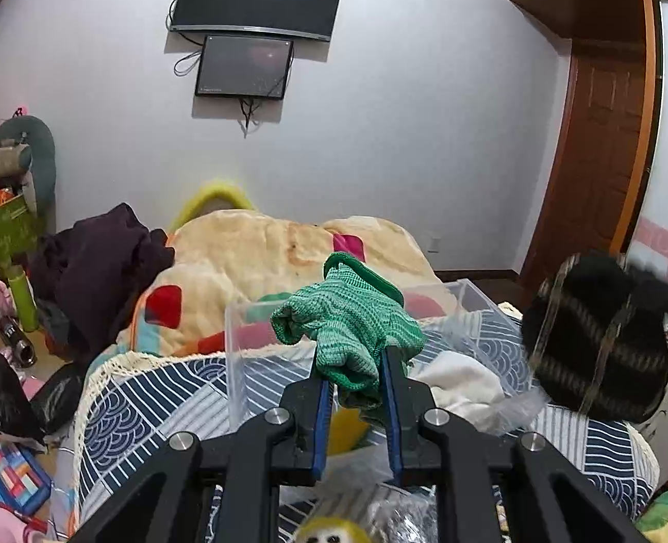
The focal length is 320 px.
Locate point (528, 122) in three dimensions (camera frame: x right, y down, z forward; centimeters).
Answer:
(132.1, -104.5, 171.8)

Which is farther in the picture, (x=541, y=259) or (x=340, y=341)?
(x=541, y=259)

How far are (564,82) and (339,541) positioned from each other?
2727mm

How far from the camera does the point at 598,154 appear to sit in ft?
4.716

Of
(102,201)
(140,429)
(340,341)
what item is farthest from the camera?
(102,201)

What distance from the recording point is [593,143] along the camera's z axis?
1.459 m

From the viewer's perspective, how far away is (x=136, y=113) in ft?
3.642

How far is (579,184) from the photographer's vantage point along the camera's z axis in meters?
1.634

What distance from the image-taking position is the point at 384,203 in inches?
67.50

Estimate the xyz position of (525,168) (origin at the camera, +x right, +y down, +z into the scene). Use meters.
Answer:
(1.361, -0.751, 1.892)

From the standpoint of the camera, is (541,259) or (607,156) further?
(541,259)

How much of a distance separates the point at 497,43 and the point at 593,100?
806mm

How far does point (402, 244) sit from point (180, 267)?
0.591 metres

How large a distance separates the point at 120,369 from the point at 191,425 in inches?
5.03

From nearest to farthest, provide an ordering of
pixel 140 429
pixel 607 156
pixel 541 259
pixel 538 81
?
1. pixel 140 429
2. pixel 607 156
3. pixel 538 81
4. pixel 541 259

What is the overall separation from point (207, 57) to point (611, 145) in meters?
2.333

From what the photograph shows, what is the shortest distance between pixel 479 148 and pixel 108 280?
1.965 meters

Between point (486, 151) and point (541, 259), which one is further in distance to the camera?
point (541, 259)

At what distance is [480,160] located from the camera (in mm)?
1754

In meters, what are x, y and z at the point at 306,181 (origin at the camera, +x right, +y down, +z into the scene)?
(-0.140, -0.447, 1.528)

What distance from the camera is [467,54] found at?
1.397m

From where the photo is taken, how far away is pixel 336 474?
0.168 metres

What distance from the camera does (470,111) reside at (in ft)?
5.180
